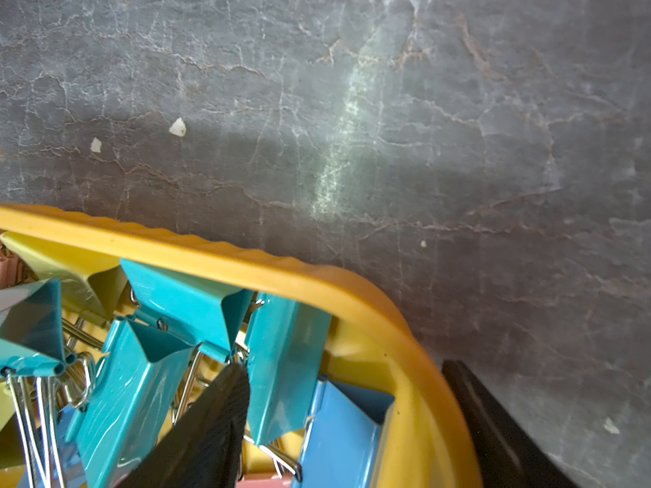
How far is the teal wedge-shaped clip at 5,331 displaced sideways from the gripper fingers? In cm, please. Return JSON. Use signs: + is left. Answer: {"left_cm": 12.1}
How far does the hand have to reach forward to get level with the teal wedge-shaped clip at 5,331? In cm, please. Return JSON. Answer: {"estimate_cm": 1.8}
